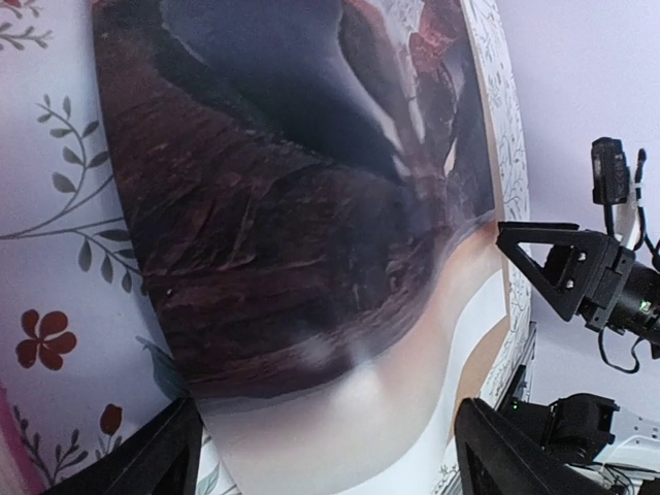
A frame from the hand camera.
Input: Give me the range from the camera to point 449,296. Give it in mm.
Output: 225
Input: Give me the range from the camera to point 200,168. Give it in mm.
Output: 98
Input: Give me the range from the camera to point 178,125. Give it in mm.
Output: 92
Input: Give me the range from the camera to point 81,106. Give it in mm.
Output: 71
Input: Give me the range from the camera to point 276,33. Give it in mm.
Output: 115
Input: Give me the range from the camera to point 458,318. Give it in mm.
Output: 241
